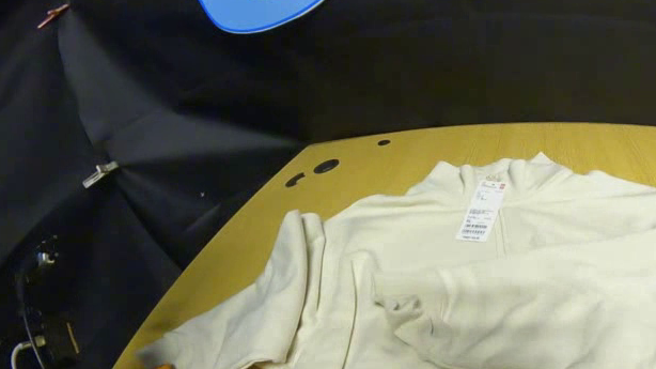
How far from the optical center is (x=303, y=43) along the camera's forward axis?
59.5 cm

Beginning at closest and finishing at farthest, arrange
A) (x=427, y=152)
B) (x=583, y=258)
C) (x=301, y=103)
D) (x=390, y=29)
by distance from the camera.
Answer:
1. (x=583, y=258)
2. (x=390, y=29)
3. (x=427, y=152)
4. (x=301, y=103)

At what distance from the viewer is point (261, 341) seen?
304mm

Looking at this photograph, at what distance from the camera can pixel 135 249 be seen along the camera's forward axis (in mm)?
885

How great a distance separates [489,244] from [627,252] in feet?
0.49

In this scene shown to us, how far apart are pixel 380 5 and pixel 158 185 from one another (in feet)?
2.36

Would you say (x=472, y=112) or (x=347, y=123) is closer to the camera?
(x=472, y=112)

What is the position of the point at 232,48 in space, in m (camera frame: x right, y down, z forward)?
(-0.210, -0.319, 0.635)

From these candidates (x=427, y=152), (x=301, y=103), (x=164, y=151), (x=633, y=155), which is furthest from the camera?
(x=164, y=151)

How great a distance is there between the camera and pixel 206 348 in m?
0.36

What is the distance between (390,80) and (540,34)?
28.1 cm

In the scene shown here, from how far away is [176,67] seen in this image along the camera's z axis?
0.71 m

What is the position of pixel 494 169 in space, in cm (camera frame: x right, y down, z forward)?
(23.2, -3.2, 44.8)

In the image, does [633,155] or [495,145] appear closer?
[633,155]

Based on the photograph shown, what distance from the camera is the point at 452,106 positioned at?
60.7 cm

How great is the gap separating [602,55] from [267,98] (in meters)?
0.64

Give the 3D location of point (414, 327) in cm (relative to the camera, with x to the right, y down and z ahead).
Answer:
(6.7, 13.2, 24.9)

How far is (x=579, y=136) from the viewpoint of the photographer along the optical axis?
1.525 ft

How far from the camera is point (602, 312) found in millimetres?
180

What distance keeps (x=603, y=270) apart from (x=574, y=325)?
79mm

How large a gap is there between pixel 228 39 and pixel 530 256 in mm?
669

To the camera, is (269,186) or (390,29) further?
(269,186)

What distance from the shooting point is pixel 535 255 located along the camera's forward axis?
27.5 centimetres
